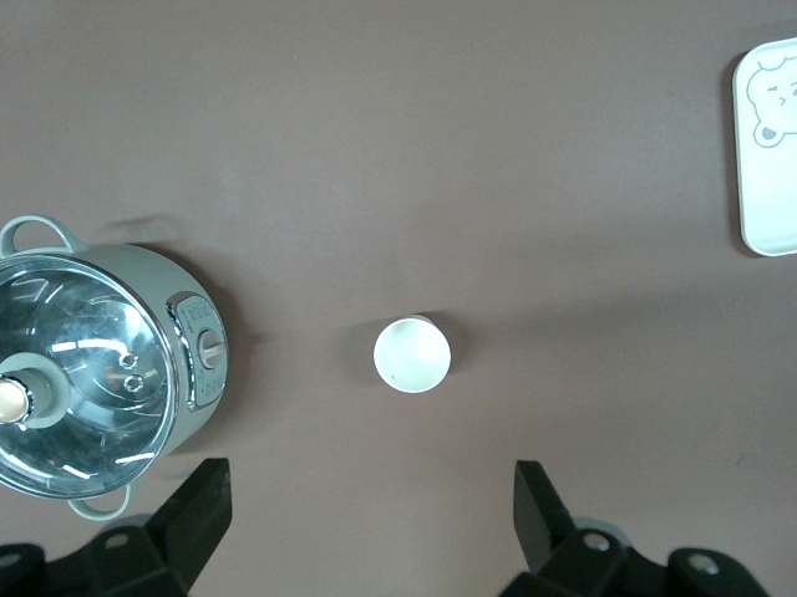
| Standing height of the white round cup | 7.4 cm |
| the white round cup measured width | 7.8 cm |
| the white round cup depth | 51.7 cm |
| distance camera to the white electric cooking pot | 50.2 cm |
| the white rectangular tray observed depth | 50.6 cm |
